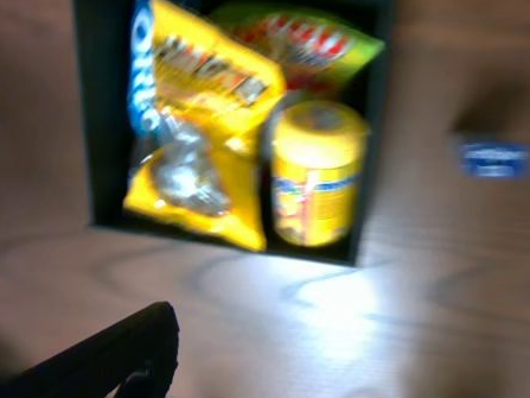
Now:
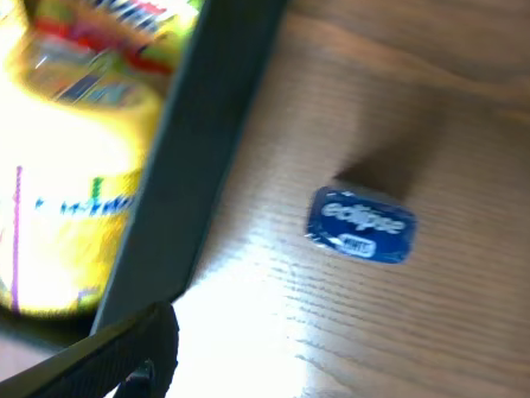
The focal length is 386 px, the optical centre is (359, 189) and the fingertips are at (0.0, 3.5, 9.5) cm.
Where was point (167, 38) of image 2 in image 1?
[331, 68]
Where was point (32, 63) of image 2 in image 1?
[289, 112]
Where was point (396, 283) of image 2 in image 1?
[517, 188]
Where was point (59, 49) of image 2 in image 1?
[290, 97]
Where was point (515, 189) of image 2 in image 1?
out of view
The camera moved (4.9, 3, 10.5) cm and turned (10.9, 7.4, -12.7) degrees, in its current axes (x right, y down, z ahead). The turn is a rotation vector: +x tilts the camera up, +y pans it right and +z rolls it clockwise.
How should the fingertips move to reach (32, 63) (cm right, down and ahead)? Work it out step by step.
Match in image 1: (289, 112)
Lens distortion: small
Corrected for the turn = (289, 112) rotated by (-10.9, -7.4, 12.7) degrees = (249, 166)
Parallax in x = 249 − 32 = 217 px
Pixels from centre = 249 − 359 = -110 px
Depth = (focal length × move right − pixels from centre × move ahead) / parallax = (386 × 4.9 − (-110) × 10.5) / 217 = (1891.4 − (-1155)) / 217 = 3046.4 / 217 = 14.0 cm
Right of the camera ≈ -12.0 cm
Down from the camera ≈ -4.7 cm
Offset = (right, down, depth) − fingertips = (-12.0, -4.7, 14.0) − (0.0, 3.5, 9.5) = (-12.0, -8.2, 4.5) cm
Is that point where the fingertips would close? no
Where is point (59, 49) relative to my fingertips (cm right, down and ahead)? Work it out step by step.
Match in image 1: (290, 97)
Lens distortion: small
Corrected for the turn = (290, 97) rotated by (-10.9, -7.4, 12.7) degrees = (254, 152)
Parallax in x = 254 − 59 = 195 px
Pixels from centre = 254 − 359 = -105 px
Depth = (focal length × move right − pixels from centre × move ahead) / parallax = (386 × 4.9 − (-105) × 10.5) / 195 = (1891.4 − (-1102.5)) / 195 = 2993.9 / 195 = 15.4 cm
Right of the camera = (x − centre x) × depth / focal length = (59 − 359) × 15.4 / 386 = -12.0 cm
Down from the camera = (y − centre y) × depth / focal length = (49 − 189) × 15.4 / 386 = -5.6 cm
Offset = (right, down, depth) − fingertips = (-12.0, -5.6, 15.4) − (0.0, 3.5, 9.5) = (-12.0, -9.1, 5.9) cm
Is that point where the fingertips would close? no
